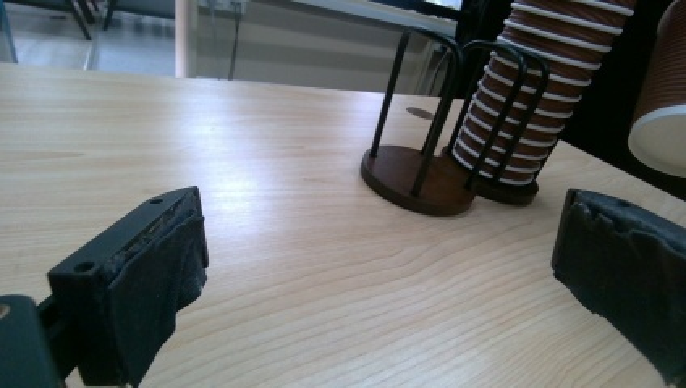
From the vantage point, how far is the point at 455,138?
14.63 inches

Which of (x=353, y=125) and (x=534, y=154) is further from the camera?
(x=353, y=125)

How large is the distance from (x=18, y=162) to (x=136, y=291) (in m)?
0.243

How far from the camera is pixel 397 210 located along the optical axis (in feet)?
0.932

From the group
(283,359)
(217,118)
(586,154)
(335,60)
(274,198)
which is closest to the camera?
(283,359)

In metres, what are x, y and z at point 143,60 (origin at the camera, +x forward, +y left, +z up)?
(2.445, 1.401, 0.939)

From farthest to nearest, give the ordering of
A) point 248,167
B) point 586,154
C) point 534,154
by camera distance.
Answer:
point 586,154 > point 534,154 > point 248,167

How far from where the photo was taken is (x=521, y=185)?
1.133 ft

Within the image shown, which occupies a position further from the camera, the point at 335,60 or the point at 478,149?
the point at 335,60

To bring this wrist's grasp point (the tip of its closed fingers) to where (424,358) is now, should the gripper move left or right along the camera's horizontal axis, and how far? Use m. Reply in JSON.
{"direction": "right", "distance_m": 0.031}

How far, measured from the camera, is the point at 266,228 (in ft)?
0.751

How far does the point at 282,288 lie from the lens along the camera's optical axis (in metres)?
0.190

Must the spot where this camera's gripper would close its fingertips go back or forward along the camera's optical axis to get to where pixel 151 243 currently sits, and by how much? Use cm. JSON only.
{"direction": "back", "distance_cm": 4.7}

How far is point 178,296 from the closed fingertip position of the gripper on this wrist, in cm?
6.0

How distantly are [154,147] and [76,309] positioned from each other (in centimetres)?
25.4

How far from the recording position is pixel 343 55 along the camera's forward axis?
1.686m

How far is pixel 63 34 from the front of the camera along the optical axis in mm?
2500

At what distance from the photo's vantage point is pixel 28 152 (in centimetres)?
23.7

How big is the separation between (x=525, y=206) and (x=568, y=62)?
0.451 ft

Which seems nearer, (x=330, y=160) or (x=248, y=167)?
(x=248, y=167)

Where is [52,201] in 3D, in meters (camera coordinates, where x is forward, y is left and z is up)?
(0.204, 0.171, -0.004)

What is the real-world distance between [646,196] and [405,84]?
1577 millimetres

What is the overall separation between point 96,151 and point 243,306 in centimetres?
17.9

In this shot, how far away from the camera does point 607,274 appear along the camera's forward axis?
7.6 cm

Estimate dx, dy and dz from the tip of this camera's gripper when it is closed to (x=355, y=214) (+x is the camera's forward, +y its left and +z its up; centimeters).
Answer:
(15.2, 0.0, -0.8)

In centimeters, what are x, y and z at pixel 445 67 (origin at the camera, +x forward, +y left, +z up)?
(186.1, -54.6, 67.7)

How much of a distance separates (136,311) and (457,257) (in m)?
0.223
